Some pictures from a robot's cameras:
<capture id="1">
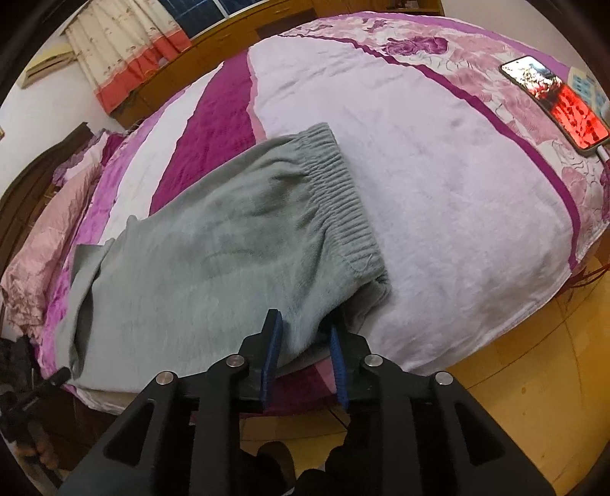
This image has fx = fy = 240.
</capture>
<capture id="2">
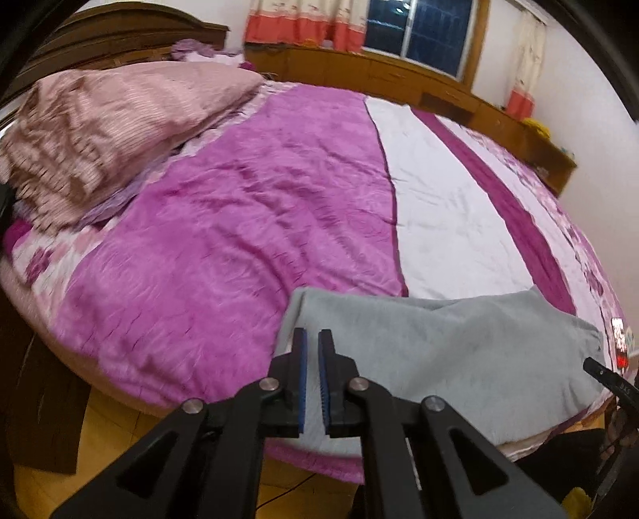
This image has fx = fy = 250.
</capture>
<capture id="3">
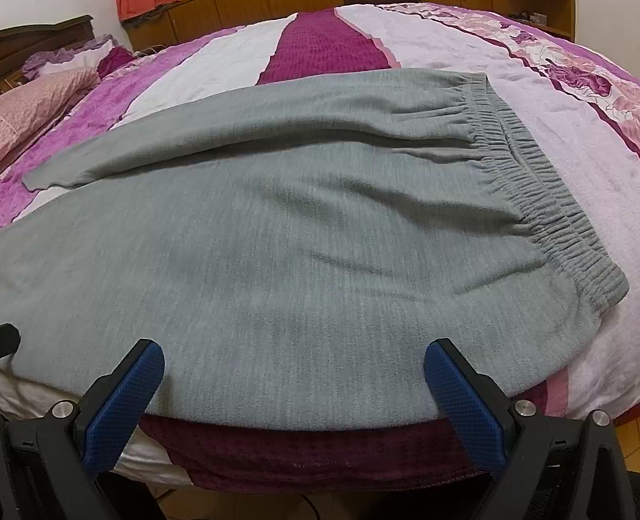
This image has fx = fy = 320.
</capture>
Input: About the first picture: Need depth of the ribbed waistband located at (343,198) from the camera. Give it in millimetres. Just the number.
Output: 123
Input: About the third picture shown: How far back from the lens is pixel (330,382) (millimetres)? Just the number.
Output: 110
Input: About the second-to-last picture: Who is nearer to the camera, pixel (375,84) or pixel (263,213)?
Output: pixel (263,213)
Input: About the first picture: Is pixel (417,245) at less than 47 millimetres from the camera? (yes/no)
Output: No
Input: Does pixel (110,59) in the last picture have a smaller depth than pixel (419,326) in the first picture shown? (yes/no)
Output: No
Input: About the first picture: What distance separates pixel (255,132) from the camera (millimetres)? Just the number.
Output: 237
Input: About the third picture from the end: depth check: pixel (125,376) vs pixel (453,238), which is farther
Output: pixel (125,376)
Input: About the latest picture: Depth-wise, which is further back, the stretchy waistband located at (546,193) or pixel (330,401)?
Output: stretchy waistband located at (546,193)
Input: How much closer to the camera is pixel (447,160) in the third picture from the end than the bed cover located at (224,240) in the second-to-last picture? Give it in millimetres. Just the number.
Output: 146
